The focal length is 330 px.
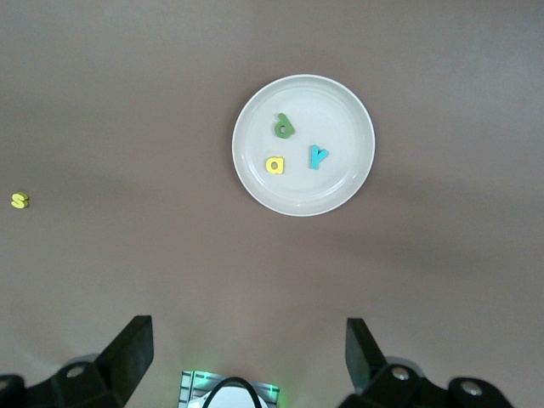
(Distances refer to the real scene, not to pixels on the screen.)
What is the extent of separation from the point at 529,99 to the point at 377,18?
237 millimetres

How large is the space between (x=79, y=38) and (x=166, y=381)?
623 millimetres

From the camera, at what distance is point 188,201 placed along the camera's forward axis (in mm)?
517

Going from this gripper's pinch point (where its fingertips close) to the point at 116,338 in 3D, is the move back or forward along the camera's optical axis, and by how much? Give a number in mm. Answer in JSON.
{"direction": "back", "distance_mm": 38}

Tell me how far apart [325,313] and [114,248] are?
382 mm

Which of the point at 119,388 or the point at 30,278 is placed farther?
the point at 30,278

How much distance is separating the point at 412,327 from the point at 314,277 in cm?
20.5

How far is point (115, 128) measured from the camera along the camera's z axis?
48.0cm

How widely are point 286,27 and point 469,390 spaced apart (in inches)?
17.26

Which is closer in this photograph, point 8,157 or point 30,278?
point 8,157

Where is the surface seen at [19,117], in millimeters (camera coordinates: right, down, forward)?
(-374, -129, 480)

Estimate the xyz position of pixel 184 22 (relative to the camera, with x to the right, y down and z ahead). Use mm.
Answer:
(-118, -239, 427)

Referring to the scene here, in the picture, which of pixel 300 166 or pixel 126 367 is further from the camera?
pixel 300 166

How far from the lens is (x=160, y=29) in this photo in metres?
0.431

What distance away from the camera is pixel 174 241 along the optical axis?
1.786ft

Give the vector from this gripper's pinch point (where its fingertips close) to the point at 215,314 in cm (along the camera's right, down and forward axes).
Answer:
(-9.5, 13.7, 43.0)

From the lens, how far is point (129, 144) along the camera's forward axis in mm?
488

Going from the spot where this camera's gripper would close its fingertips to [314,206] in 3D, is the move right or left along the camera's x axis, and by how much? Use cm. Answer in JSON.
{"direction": "right", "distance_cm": 7.2}

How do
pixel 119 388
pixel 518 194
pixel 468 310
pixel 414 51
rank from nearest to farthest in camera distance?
pixel 119 388 → pixel 414 51 → pixel 518 194 → pixel 468 310

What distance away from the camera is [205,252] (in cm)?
54.9

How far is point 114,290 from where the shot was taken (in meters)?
0.585

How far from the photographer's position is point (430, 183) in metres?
0.490

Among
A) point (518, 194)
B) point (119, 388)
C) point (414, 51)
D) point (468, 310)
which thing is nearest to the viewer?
point (119, 388)

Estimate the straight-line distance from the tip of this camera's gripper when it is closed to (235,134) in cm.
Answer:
33.1

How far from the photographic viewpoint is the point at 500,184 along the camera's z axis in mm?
487

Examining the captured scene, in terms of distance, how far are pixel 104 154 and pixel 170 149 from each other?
103 mm

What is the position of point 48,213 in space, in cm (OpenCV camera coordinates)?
(-37.0, 1.4, 53.5)
